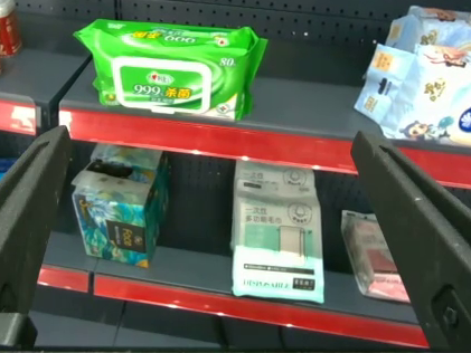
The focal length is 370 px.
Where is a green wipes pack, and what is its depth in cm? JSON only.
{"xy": [176, 68], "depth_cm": 40.9}
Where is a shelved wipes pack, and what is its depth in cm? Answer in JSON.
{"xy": [278, 269], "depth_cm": 69.7}
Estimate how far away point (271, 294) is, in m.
0.683
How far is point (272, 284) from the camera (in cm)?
68.8
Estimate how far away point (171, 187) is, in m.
0.912
